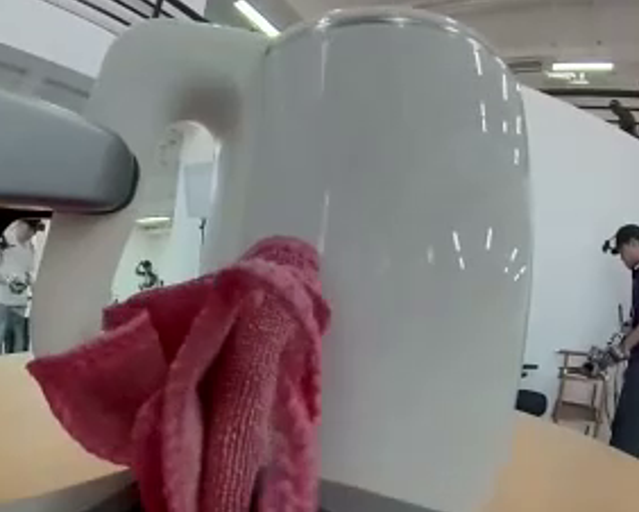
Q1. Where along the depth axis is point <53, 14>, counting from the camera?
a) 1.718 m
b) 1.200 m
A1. a) 1.718 m

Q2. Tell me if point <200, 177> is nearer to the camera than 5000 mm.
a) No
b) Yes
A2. b) Yes

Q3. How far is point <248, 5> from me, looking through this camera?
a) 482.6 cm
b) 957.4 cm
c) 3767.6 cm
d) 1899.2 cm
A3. a) 482.6 cm

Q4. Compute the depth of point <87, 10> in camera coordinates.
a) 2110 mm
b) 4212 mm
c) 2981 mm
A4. a) 2110 mm

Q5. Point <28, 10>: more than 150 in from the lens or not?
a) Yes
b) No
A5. b) No

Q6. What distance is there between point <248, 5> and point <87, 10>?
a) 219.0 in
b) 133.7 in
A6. b) 133.7 in

